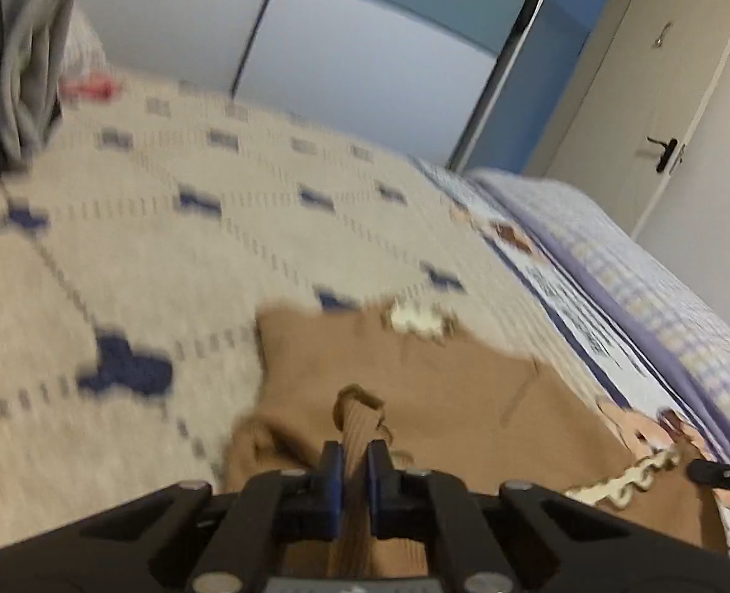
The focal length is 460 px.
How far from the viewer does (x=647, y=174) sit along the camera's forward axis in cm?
180.4

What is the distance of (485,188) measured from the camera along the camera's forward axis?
52.16 inches

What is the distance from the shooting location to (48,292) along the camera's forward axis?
0.273m

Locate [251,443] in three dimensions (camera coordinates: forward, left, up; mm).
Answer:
(220, 57, -73)

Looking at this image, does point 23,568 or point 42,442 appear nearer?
point 23,568

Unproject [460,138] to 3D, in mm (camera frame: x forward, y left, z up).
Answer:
(1738, -376, 630)

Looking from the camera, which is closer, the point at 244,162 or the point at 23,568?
the point at 23,568

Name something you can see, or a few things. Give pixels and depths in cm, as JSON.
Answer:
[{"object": "patterned bedspread", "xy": [109, 251], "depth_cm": 34.8}]

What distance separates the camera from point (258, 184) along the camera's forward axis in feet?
2.034

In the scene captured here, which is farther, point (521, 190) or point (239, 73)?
point (239, 73)

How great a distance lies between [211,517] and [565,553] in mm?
67

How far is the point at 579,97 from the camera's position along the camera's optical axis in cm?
229.4

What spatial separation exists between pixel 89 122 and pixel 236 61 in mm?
984

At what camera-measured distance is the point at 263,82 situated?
1.482 metres

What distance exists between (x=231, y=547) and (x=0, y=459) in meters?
0.184

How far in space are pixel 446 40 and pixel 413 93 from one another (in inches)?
9.65

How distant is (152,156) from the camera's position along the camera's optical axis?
572mm

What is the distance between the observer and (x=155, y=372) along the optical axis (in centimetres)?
25.6
